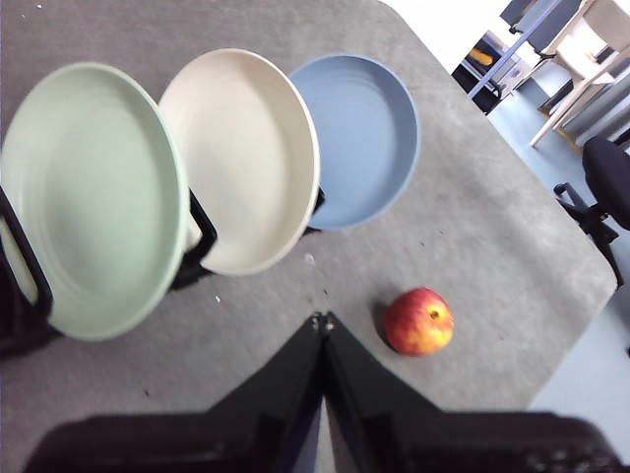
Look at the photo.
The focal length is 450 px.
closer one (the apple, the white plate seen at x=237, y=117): the white plate
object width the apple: 8 cm
